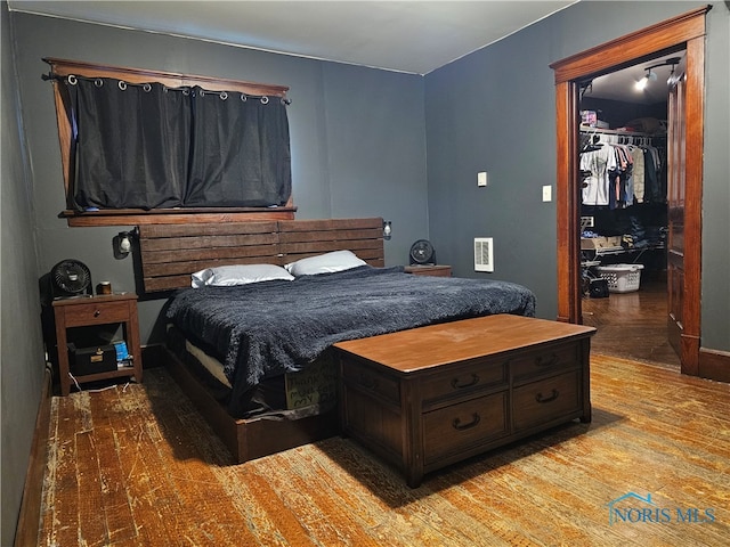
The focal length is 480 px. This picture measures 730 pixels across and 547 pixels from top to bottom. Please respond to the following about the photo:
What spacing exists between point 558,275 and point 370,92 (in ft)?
8.19

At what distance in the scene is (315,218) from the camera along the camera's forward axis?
14.8 feet

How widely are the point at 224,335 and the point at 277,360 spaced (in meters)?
0.31

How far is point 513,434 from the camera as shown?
2.06 m

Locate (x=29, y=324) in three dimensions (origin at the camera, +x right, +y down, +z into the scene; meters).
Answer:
(-1.71, 0.26, 2.46)

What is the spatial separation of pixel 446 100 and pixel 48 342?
157 inches

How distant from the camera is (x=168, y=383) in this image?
3316 millimetres

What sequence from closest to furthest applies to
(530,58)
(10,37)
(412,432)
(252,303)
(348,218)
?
(412,432)
(252,303)
(10,37)
(530,58)
(348,218)

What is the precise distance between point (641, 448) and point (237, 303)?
206 cm

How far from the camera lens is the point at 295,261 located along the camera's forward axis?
420cm

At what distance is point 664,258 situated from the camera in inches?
280

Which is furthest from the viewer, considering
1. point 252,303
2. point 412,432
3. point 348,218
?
point 348,218

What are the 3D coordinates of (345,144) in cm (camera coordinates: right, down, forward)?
(-19, -124, 464)

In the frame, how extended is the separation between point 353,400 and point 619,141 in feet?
19.7

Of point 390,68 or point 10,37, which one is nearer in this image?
point 10,37

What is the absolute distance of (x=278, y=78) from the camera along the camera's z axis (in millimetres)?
4281

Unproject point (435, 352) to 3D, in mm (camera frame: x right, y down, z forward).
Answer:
(284, 321, 1964)

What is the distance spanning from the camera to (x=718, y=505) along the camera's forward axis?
5.31 feet

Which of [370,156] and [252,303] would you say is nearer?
[252,303]

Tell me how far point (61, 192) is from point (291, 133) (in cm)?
188

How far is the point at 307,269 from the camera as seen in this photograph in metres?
3.84

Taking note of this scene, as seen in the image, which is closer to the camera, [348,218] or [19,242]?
[19,242]

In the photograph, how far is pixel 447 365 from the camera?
183cm
